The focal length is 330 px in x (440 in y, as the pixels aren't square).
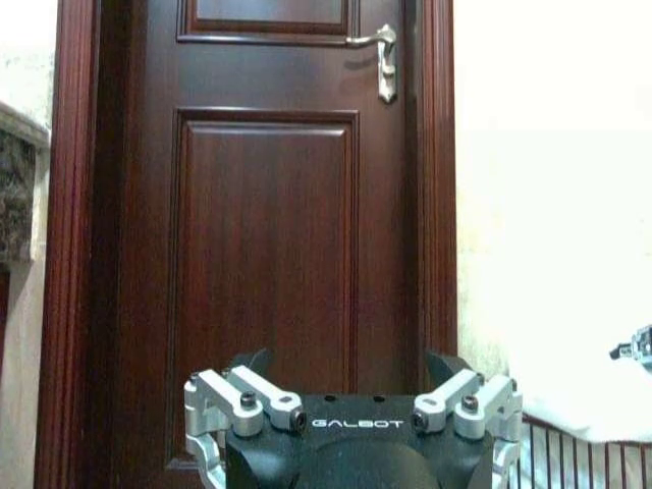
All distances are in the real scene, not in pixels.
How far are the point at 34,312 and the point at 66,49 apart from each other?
0.415 m

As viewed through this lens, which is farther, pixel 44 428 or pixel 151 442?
pixel 151 442

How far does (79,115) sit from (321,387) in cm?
67.9

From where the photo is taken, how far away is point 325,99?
2.696ft

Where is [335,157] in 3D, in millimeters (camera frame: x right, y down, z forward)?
(10, -165, 814)

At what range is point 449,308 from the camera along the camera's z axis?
26.65 inches

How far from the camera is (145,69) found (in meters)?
0.808

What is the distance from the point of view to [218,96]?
81.4 cm

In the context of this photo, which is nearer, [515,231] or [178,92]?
[515,231]

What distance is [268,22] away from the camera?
829 millimetres

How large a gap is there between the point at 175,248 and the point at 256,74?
1.221ft

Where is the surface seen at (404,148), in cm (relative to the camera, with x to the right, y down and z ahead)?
(17.8, -18.0, 80.5)

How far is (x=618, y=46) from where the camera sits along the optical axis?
2.461ft

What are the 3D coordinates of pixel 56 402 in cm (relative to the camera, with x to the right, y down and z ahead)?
(-54.1, 22.9, 64.8)

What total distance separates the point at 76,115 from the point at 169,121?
0.182m

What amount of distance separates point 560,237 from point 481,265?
181 mm

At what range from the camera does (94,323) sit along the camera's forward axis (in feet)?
2.297

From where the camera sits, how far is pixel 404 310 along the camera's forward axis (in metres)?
0.774

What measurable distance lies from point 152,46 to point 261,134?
1.034 ft

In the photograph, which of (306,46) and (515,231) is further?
(306,46)

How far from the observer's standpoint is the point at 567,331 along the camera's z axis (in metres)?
0.697
